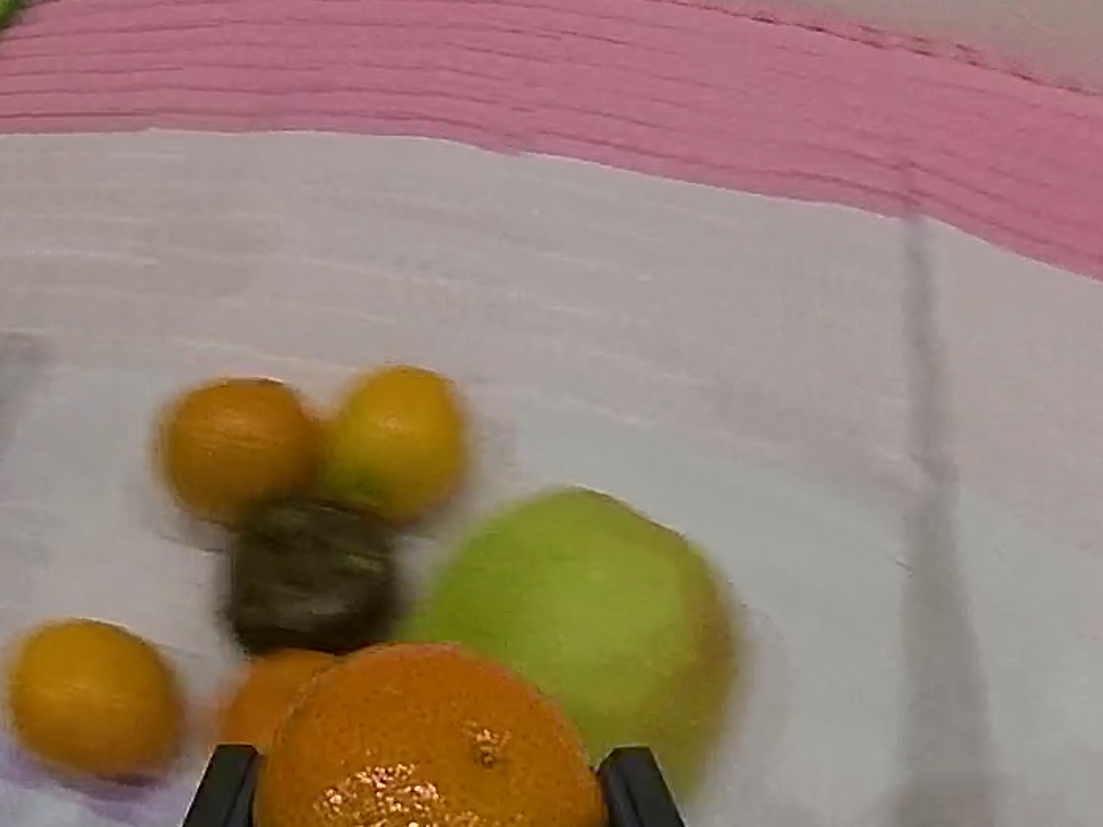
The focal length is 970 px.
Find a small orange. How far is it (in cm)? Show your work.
Location: (239, 447)
Opposite edges: (166, 480), (306, 410)
Size in the image = sqrt((306 - 166)^2 + (480 - 410)^2) = 157 px
Real size: about 3.8 cm
Depth = focal length * real size / size in the image = 970 * 3.8 / 157 = 23.5 cm
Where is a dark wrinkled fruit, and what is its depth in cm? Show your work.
Location: (308, 575)
Opposite edges: (228, 575), (396, 575)
Size in the image = 396 - 228 = 168 px
Real size: about 3.8 cm
Depth = focal length * real size / size in the image = 970 * 3.8 / 168 = 21.9 cm
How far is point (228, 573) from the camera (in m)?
0.218
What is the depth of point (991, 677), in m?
0.205
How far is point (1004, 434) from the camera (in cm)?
24.6
